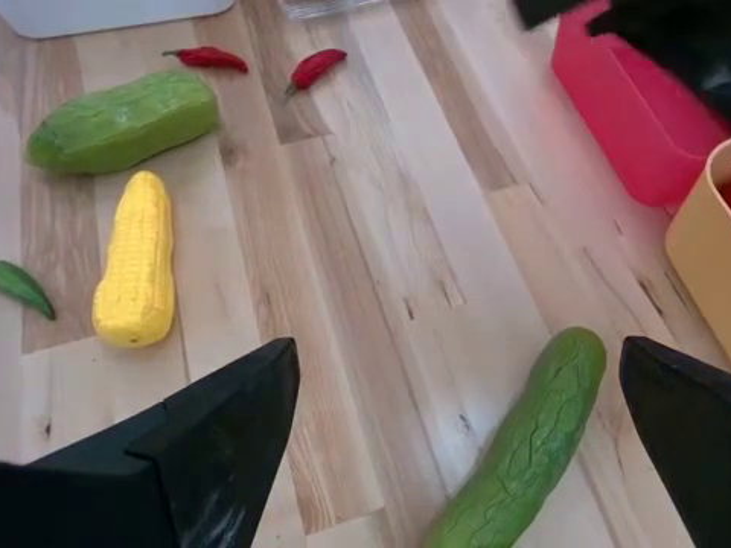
How far away from the viewer does the green cucumber at (x=530, y=434) sit? I need it in centimetres. Answer in a sentence.

The green cucumber at (x=530, y=434) appears at a camera distance of 24.2 cm.

The red basket at (x=637, y=107) to the green cucumber at (x=530, y=434), how far? I need it in centimetres. Answer in a sentence.

The vector from the red basket at (x=637, y=107) to the green cucumber at (x=530, y=434) has a length of 22.9 cm.

Out of the spot at (x=506, y=291) and the spot at (x=198, y=484), which is closer in? Answer in a sentence.

Between the spot at (x=198, y=484) and the spot at (x=506, y=291), the nearer to the camera turns out to be the spot at (x=198, y=484).

Which is farther from the spot the photo was taken from, the spot at (x=506, y=417) or the spot at (x=73, y=264)? Answer in a sentence.

Of the spot at (x=506, y=417) and the spot at (x=73, y=264), the more remote from the camera is the spot at (x=73, y=264).

